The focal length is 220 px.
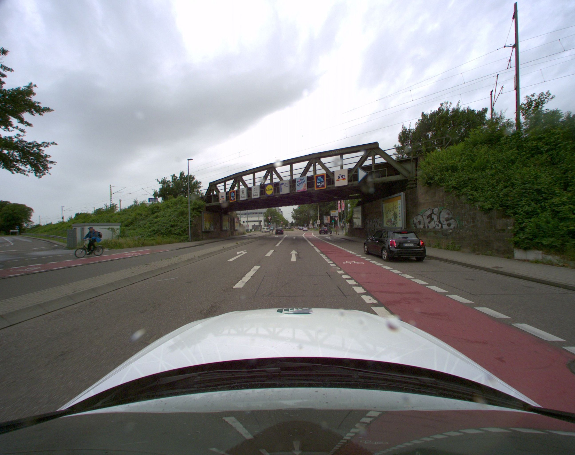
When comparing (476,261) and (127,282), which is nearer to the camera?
(127,282)

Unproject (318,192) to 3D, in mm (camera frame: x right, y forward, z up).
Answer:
(2767, 22516, 3443)

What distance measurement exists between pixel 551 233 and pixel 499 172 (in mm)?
4597

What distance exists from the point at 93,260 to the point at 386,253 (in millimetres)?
15859

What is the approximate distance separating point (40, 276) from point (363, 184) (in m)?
20.0

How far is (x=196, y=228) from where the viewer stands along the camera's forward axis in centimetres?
2877

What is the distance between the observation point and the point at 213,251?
12.8 meters

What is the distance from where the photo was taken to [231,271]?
7.60 meters

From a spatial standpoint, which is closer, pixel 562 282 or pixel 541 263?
pixel 562 282

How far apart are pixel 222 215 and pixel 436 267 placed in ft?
116

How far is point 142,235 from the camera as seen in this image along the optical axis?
81.3 feet

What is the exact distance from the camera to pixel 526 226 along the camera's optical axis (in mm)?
8257

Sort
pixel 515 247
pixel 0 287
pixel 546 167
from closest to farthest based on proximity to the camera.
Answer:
pixel 0 287 → pixel 515 247 → pixel 546 167

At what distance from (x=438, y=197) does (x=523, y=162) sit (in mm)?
3754

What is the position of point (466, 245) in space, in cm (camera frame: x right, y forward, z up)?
(879, 1080, -95)

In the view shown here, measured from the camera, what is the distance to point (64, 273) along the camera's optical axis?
8.59 meters

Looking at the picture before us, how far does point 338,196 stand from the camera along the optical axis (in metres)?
26.4

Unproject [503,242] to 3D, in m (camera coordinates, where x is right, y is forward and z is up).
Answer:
(8.78, 8.94, -0.69)

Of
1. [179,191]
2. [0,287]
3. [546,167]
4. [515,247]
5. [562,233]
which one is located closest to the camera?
[0,287]

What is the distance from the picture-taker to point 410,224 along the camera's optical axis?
16.0 metres

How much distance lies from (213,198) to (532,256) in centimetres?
3222

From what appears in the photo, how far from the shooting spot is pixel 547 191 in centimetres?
856

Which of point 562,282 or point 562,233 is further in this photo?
point 562,233
